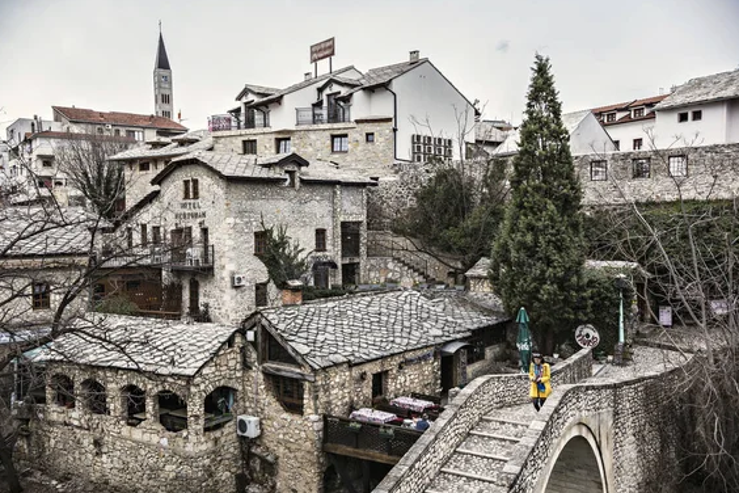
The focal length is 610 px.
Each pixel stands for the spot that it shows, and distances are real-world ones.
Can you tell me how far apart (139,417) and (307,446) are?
4597 millimetres

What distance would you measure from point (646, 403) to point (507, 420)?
19.1ft

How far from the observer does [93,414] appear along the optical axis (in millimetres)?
16022

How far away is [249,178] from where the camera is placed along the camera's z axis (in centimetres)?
2384

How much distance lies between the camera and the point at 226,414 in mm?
15483

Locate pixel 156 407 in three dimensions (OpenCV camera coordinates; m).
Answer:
(-5.28, 3.98, 15.03)

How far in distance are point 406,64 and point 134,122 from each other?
1395 inches

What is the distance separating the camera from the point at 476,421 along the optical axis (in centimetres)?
1341

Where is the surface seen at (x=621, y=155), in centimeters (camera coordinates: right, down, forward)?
(1131, -409, 2742)

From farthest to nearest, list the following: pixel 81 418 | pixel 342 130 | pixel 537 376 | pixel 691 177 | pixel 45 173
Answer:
1. pixel 45 173
2. pixel 342 130
3. pixel 691 177
4. pixel 81 418
5. pixel 537 376

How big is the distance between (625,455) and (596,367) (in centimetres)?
354

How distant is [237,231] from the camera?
23864 mm

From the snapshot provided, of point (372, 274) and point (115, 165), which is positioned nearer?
point (372, 274)

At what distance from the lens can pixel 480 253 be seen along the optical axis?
2770 centimetres

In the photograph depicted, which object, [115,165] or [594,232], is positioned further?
[115,165]

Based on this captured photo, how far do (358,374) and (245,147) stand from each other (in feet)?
83.7

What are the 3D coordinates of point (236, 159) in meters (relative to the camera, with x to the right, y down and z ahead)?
(-5.65, -3.70, 25.80)

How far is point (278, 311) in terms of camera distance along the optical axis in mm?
15922

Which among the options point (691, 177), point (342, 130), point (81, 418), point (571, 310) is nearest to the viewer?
point (81, 418)

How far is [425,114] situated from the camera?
3630 cm

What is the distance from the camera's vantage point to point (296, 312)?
1628 centimetres

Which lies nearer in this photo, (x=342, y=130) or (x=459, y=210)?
(x=459, y=210)

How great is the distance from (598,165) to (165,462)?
73.3 feet
